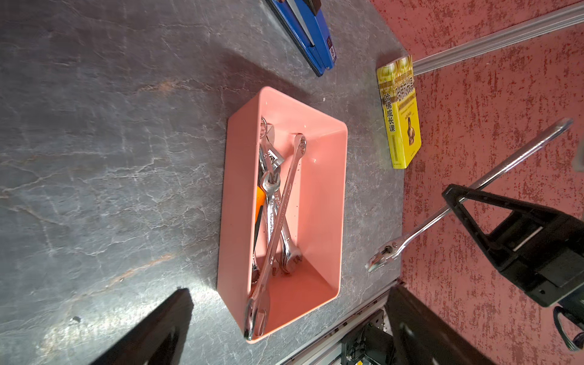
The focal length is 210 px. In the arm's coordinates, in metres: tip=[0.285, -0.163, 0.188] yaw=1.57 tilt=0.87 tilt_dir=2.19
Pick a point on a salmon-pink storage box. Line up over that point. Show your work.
Salmon-pink storage box: at (303, 290)
Spot straight below the gripper: (177, 229)
Error right in the image ≈ 0.144 m
Error up in the image ≈ -0.095 m
Image right, in the arm's axes = (cos(yaw), sin(yaw)) = (cos(1.57), sin(1.57)) = (0.001, 1.000)
Image up, in the arm's axes = (-sin(yaw), cos(yaw)) = (-1.000, 0.001)
Move = error right · image right + error up · image up = 0.144 · (0.001, 1.000) + (-0.095) · (-1.000, 0.001) = (0.095, 0.144) m
Target = tip + move = (0.285, -0.163) + (0.095, 0.144) = (0.380, -0.019) m
Distance to move = √(0.095² + 0.144²) = 0.173 m
Already lined up (within 0.02 m)? 0.173 ≥ 0.02, so no
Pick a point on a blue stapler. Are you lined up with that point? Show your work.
Blue stapler: at (301, 17)
Spot straight below the gripper: (177, 229)
Error right in the image ≈ 0.166 m
Error up in the image ≈ 0.285 m
Image right, in the arm's axes = (cos(yaw), sin(yaw)) = (cos(1.57), sin(1.57)) = (0.001, 1.000)
Image up, in the arm's axes = (-sin(yaw), cos(yaw)) = (-1.000, 0.001)
Move = error right · image right + error up · image up = 0.166 · (0.001, 1.000) + 0.285 · (-1.000, 0.001) = (-0.285, 0.166) m
Target = tip + move = (0.285, -0.163) + (-0.285, 0.166) = (0.000, 0.003) m
Distance to move = √((-0.285)² + 0.166²) = 0.330 m
Lined up (within 0.02 m)? 0.330 ≥ 0.02, so no
